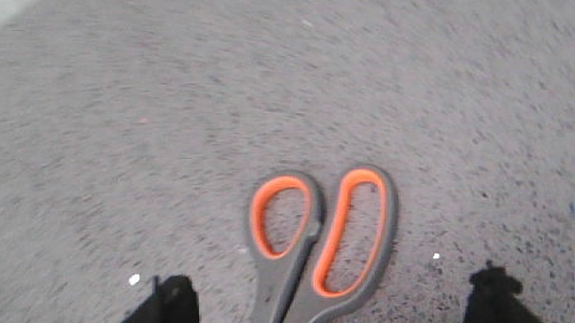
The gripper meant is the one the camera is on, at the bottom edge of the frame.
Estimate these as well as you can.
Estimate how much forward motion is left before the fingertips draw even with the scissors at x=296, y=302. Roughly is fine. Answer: 14 centimeters
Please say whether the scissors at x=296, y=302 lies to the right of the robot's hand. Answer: no
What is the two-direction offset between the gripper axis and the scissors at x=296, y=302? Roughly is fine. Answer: left: 1 centimeter, down: 9 centimeters
